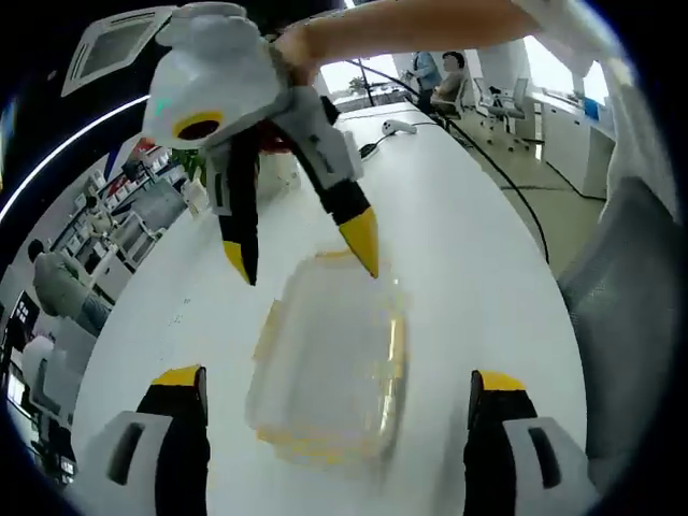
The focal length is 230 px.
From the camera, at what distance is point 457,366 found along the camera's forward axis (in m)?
0.187

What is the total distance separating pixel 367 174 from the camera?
52.6cm

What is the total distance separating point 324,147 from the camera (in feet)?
0.347

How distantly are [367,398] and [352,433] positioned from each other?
4.0 cm

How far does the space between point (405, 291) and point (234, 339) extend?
0.247 m

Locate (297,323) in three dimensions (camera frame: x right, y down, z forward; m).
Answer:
(-0.056, 0.073, 0.284)

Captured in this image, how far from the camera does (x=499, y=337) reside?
188mm

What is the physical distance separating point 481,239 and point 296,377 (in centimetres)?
30.6

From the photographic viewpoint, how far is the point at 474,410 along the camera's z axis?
0.221 feet

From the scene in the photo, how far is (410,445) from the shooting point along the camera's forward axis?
0.149 m

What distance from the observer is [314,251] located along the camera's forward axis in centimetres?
37.8

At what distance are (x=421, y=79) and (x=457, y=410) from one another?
9.112ft

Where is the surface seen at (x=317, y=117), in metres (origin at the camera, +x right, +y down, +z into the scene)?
(-0.012, -0.077, 0.100)

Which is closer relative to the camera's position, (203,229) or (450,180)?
(450,180)

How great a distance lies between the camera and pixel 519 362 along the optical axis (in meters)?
0.159

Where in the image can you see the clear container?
(332, 371)

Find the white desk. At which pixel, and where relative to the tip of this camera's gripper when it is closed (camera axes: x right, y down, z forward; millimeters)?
(473, 268), offset (173, -48, 131)

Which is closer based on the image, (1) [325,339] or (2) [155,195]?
(1) [325,339]

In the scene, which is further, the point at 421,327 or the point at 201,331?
the point at 201,331
